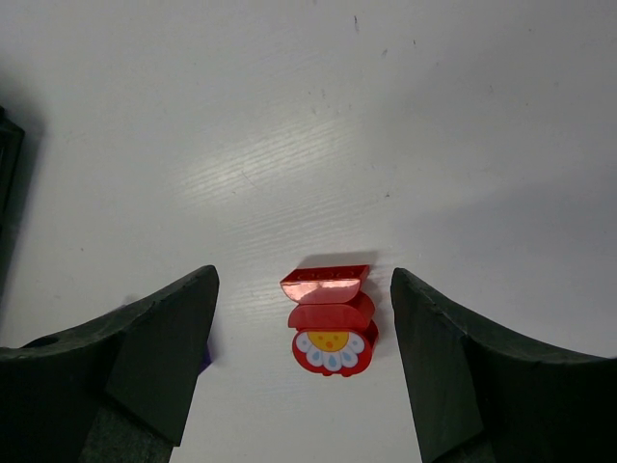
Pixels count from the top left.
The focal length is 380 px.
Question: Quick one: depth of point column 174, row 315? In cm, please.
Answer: 10.6 centimeters or so.

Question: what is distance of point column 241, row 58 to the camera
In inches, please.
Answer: About 11.6 inches from the camera.

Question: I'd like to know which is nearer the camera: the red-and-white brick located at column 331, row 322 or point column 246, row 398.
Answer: Looks like the red-and-white brick located at column 331, row 322.

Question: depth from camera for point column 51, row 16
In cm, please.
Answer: I'd say 34.3 centimeters.

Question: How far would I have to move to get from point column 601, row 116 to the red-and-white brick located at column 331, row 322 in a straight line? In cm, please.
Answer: 22.1 centimeters

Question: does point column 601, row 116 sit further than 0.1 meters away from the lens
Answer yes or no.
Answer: yes

